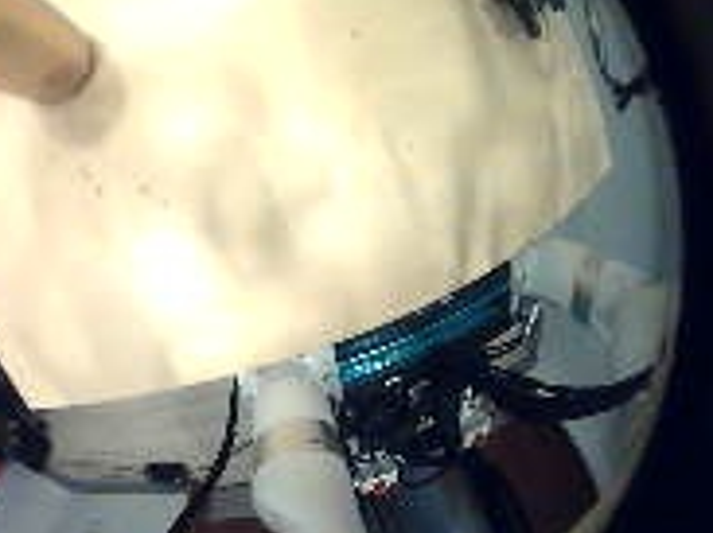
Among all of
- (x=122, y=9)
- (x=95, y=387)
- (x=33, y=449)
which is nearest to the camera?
(x=122, y=9)

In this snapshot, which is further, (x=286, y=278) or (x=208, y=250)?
(x=286, y=278)

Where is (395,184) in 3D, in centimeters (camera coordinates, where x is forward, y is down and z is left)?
(34.5, -8.5, -4.6)

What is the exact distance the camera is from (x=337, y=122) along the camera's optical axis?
0.991 ft

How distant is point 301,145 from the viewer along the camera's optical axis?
292 mm

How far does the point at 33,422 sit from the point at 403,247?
6.217 ft

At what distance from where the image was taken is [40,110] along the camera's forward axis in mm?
156

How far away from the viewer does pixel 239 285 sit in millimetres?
304

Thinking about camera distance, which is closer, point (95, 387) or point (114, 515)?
point (95, 387)

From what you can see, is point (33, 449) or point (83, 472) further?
point (83, 472)

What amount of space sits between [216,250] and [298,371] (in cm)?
20.5

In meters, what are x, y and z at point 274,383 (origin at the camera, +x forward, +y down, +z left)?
(0.355, 0.145, 0.088)

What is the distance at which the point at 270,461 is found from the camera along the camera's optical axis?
25.0cm

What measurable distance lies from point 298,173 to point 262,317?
160 mm

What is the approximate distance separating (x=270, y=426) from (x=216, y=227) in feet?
0.718

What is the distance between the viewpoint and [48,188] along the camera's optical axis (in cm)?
18.2

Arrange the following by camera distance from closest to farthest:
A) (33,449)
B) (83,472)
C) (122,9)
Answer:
1. (122,9)
2. (33,449)
3. (83,472)

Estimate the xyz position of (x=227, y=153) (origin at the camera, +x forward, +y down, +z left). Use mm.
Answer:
(263, -114, 115)

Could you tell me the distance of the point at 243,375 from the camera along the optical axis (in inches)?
15.05

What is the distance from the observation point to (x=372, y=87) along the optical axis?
310 mm

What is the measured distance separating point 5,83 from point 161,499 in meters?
1.915

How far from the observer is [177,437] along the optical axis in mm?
1136

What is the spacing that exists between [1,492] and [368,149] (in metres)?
2.308
